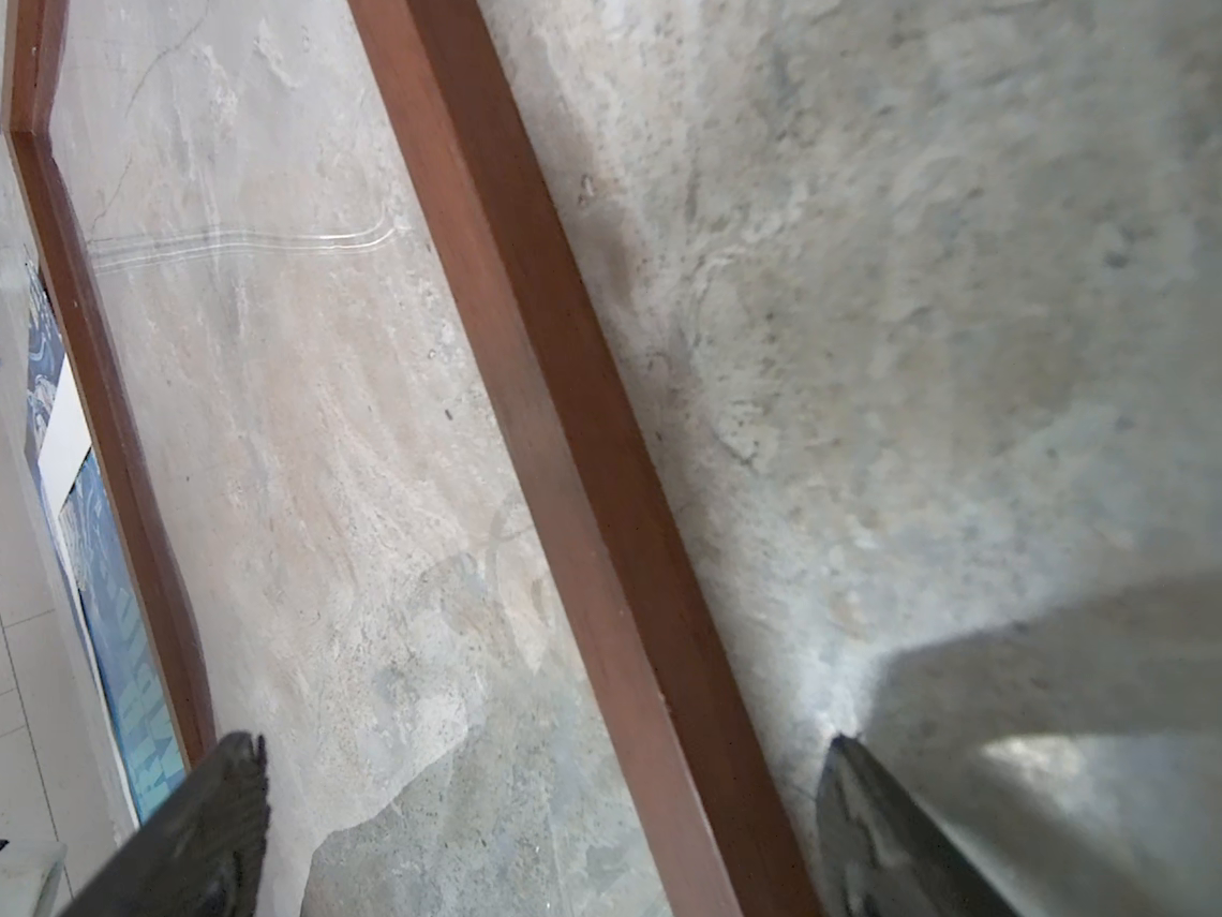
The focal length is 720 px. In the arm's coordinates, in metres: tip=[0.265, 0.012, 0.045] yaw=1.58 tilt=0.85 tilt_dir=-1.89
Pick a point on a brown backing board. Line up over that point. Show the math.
Brown backing board: pixel (701, 784)
Where the gripper would land: (654, 694)
Offset right in the picture: about 0.009 m
Offset up in the picture: about -0.010 m
Picture right, in the arm's axes = (cos(yaw), sin(yaw)) = (cos(1.58), sin(1.58)) = (-0.009, 1.000)
Picture up, in the arm's axes = (-sin(yaw), cos(yaw)) = (-1.000, -0.009)
Move = offset right * picture right + offset up * picture up = 0.009 * (-0.009, 1.000) + (-0.010) * (-1.000, -0.009) = (0.010, 0.009) m
Goal = tip + move = (0.265, 0.012) + (0.010, 0.009) = (0.275, 0.021) m
Distance to move = sqrt(0.010^2 + 0.009^2) = 0.013 m
Lined up before the move (within 0.02 m)? 0.013 < 0.02, so yes
